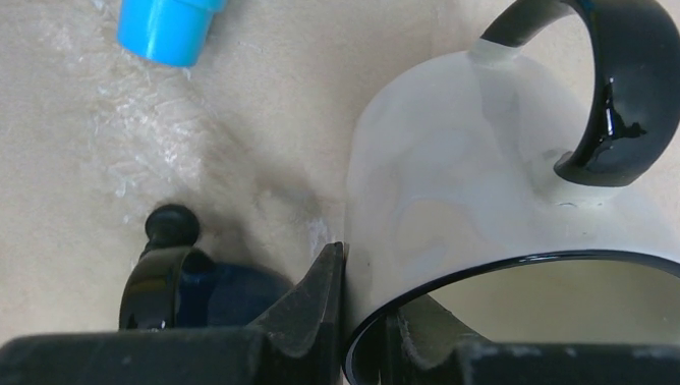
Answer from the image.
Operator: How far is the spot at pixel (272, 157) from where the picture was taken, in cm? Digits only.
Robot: 18.2
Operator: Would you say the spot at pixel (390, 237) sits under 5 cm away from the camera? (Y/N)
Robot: N
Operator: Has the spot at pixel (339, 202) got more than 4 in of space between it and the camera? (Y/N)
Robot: Y
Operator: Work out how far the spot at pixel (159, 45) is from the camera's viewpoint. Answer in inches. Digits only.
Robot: 5.4
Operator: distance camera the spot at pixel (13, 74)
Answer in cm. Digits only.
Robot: 16.0
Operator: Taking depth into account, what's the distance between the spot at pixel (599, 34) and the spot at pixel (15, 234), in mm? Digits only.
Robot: 215
